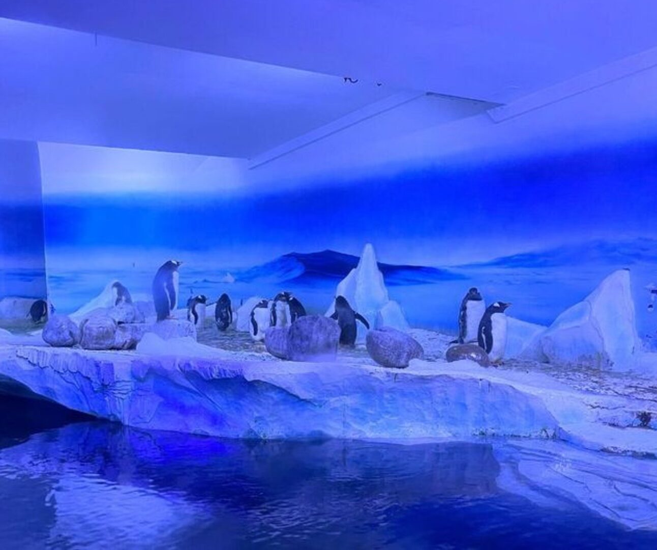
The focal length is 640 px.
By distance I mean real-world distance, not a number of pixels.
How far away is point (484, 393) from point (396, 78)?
2334 millimetres

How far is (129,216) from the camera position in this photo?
8.12 meters

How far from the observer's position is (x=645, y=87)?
14.1 ft

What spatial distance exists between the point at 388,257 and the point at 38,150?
4.73m

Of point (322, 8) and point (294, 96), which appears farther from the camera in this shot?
point (294, 96)

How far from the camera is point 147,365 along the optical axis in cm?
537

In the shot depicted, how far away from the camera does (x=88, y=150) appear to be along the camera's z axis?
26.2 feet

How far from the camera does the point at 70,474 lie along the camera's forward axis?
4.09 metres

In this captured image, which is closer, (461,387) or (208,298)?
(461,387)

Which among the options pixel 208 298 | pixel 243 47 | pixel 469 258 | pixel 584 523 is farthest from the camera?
pixel 208 298

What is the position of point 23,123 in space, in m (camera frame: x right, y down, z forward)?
(-3.04, -1.51, 6.37)

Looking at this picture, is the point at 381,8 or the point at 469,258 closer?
the point at 381,8

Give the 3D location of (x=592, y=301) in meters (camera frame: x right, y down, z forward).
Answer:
(1.88, 0.19, 4.56)

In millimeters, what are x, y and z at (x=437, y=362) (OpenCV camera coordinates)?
(861, 690, 5047)

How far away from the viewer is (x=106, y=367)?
561cm

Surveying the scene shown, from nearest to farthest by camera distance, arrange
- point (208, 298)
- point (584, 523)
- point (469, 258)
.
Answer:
1. point (584, 523)
2. point (469, 258)
3. point (208, 298)

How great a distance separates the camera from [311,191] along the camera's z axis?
6.84 meters

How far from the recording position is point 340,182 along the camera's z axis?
6.54 metres

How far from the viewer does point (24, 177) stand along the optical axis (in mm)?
8031

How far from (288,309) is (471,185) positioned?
247cm

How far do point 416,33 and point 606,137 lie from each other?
1.68 meters

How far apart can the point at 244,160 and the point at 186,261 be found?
148cm

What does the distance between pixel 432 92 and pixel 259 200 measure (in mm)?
3005
